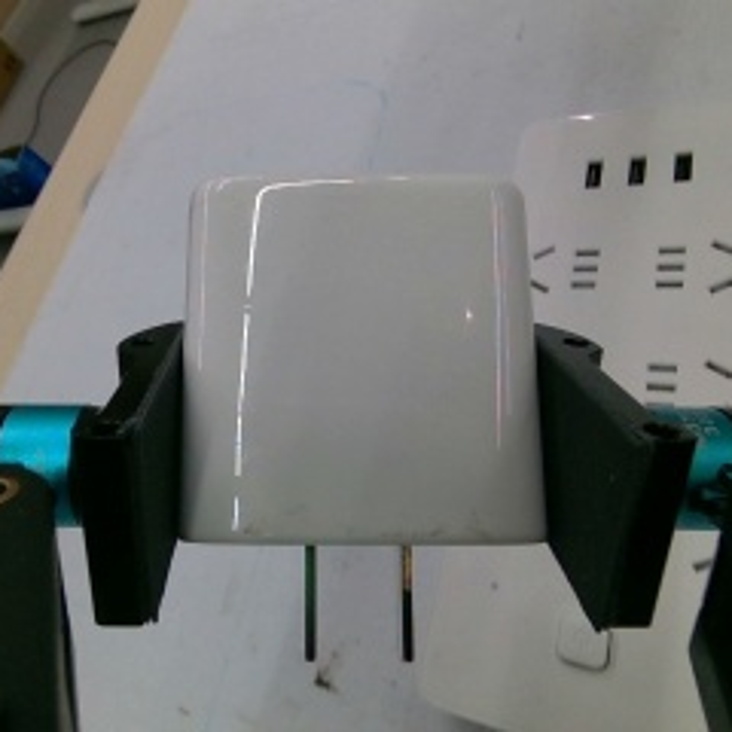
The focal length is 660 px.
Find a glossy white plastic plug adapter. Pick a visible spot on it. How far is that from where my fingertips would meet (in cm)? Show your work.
Where the fingertips would meet: pixel (352, 403), depth ≈ 11.2 cm
Glossy white plastic plug adapter: pixel (361, 416), depth ≈ 8.5 cm
Ahead = object depth - fingertip depth = 8.5 - 11.2 = -2.7 cm
Right of the fingertips ≈ -0.1 cm
Down from the fingertips ≈ 0.0 cm
Distance = √(ahead² + right² + down²) = √((-2.7)² + (-0.1)² + 0.0²) = 2.7 cm
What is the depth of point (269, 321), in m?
0.086
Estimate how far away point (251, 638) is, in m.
0.245
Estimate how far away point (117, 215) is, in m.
0.416
